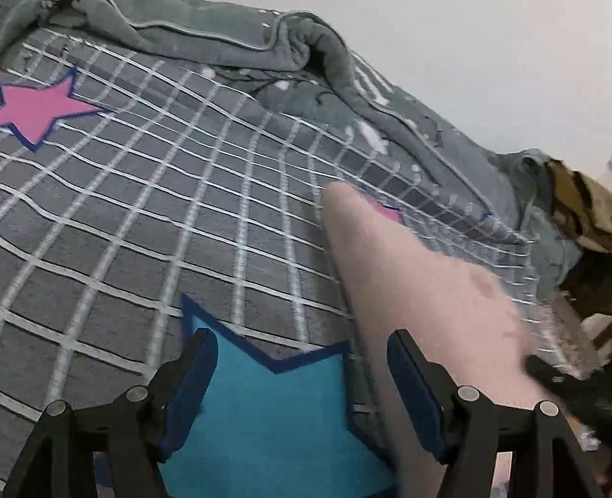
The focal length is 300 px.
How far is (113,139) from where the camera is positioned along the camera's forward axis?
233mm

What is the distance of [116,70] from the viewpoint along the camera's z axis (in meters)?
0.271

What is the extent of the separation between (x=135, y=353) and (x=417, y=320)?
0.163 meters

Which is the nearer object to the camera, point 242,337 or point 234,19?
point 242,337

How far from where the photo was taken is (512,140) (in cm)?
83.8

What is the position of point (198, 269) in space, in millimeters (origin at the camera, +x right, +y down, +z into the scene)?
(-68, 13, 182)

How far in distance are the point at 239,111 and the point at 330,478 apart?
1.298ft

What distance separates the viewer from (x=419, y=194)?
47.2 centimetres

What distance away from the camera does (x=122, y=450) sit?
49 millimetres

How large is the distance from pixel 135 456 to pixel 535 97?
128.0cm

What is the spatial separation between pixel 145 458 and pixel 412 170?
1.742 feet

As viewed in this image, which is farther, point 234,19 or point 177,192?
point 234,19

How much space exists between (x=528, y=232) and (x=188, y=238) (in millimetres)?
705

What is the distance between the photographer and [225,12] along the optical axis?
0.383m

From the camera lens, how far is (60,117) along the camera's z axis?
20.7 cm

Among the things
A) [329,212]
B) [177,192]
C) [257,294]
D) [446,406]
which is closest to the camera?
[446,406]

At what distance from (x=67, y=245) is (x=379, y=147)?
44.9 cm

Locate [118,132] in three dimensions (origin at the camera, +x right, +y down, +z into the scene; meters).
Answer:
(-0.187, -0.117, 0.243)

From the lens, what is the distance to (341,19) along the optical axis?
0.642 meters

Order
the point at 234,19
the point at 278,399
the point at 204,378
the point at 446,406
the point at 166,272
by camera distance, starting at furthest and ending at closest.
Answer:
the point at 234,19, the point at 166,272, the point at 278,399, the point at 204,378, the point at 446,406

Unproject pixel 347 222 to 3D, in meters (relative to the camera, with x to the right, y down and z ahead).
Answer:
(0.036, -0.024, 0.262)

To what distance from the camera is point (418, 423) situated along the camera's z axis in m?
0.078

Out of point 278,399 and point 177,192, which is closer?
point 278,399
